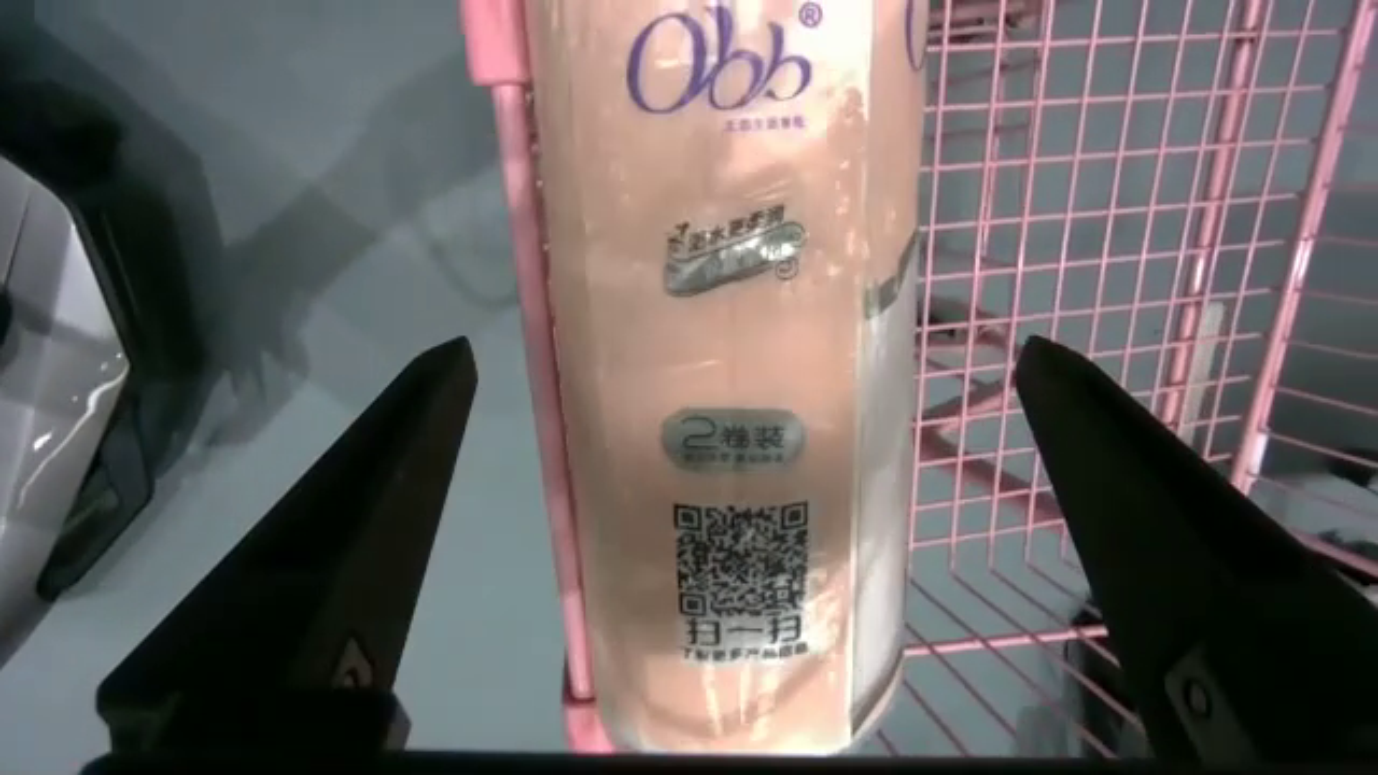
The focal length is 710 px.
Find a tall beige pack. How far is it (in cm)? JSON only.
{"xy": [728, 110], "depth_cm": 12.0}
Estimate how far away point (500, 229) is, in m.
0.804
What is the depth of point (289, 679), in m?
0.066
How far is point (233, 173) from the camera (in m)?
0.759
